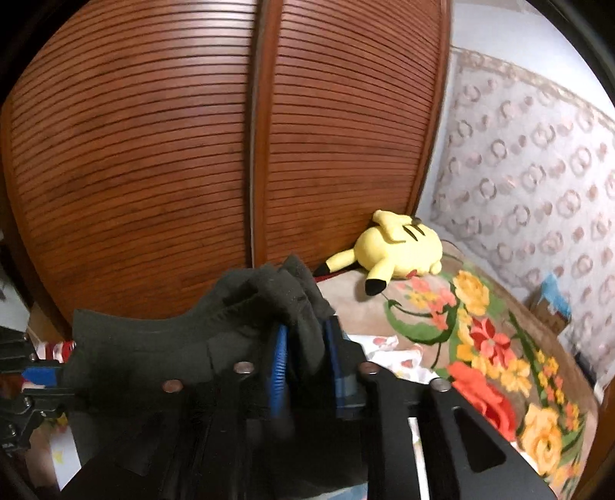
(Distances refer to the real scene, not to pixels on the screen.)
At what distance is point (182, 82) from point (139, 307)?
62.2 cm

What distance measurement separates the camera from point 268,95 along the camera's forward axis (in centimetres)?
44.9

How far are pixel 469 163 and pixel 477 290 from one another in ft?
3.42

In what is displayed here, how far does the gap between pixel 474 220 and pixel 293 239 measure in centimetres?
138.1

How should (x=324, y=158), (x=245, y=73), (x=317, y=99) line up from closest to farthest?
1. (x=245, y=73)
2. (x=317, y=99)
3. (x=324, y=158)

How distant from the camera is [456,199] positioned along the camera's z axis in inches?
57.52

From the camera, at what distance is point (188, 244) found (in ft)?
1.95

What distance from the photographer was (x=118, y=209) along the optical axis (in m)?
0.43

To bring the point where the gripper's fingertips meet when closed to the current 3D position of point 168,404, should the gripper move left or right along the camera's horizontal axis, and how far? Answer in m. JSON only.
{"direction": "left", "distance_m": 0.041}

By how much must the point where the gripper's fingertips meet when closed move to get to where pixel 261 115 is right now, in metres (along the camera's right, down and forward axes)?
(-0.105, -0.371, 0.345)

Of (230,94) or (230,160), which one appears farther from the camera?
(230,160)

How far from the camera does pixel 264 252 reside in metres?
0.72

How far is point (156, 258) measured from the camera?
1.839ft

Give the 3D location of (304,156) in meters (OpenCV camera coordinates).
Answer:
(-0.006, -0.280, 0.599)

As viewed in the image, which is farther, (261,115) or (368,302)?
(368,302)

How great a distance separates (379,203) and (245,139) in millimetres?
549

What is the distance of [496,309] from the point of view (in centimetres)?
69.7

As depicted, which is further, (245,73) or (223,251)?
(223,251)

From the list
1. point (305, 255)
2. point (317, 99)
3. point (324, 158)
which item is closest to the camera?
point (317, 99)

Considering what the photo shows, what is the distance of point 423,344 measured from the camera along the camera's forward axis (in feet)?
1.82

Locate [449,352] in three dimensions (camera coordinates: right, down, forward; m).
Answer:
(0.386, 0.242, 0.541)

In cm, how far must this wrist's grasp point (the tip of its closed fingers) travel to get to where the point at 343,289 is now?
55.6

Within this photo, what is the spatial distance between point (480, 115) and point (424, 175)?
0.89 m

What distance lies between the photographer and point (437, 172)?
153.6cm

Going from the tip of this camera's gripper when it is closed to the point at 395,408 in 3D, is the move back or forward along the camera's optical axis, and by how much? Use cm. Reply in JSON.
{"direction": "back", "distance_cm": 7.5}

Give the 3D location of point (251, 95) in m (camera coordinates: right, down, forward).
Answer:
(-0.127, -0.387, 0.451)

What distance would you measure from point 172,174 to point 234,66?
0.29m
